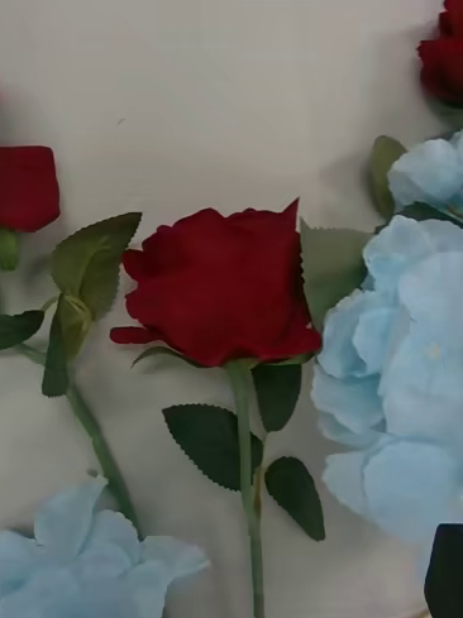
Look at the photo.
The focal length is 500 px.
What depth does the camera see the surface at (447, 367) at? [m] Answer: roughly 0.165 meters
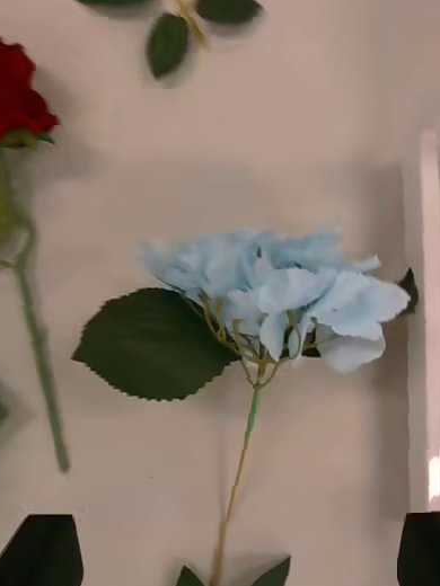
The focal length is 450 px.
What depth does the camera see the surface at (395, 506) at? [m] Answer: roughly 0.347 meters
